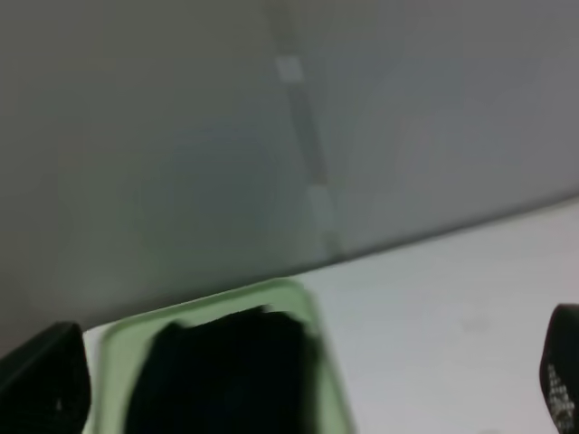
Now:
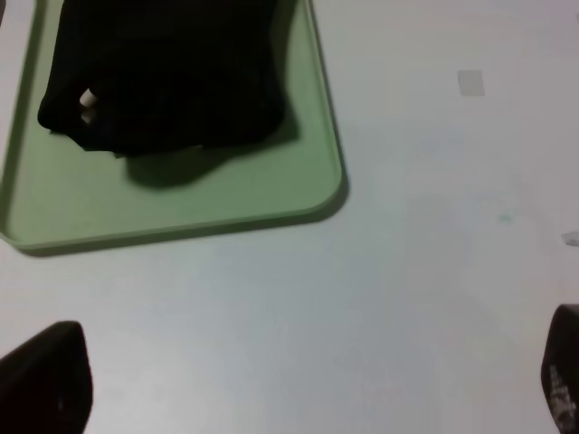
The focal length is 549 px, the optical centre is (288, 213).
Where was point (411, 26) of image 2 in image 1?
[427, 400]
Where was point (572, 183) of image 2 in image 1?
out of view
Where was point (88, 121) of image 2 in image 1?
out of view
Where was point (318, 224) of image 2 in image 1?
out of view
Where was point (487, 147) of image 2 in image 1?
out of view
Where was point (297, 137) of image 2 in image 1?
out of view
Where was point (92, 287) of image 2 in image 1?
out of view
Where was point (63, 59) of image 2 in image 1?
out of view
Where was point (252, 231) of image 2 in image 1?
out of view
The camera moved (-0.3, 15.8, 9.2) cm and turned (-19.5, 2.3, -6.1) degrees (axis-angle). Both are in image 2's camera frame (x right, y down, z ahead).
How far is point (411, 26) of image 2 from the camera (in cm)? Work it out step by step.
In image 1: (427, 400)
Lens distortion: small
With the camera's turn undone = (427, 400) rotated by (19.5, -2.3, 6.1) degrees = (387, 217)
Disparity in y = 217 - 26 = 191 px
Pixels from centre = 217 - 213 = 4 px
Depth = (focal length · move down - pixels from centre · move ahead) / disparity = (549 · 15.8 - 4 · 9.2) / 191 = (8674.2 - 36.8) / 191 = 8637.4 / 191 = 45.2 cm
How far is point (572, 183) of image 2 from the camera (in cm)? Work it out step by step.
In image 1: out of view, so can't triangulate
Estimated depth ≈ 37.1 cm
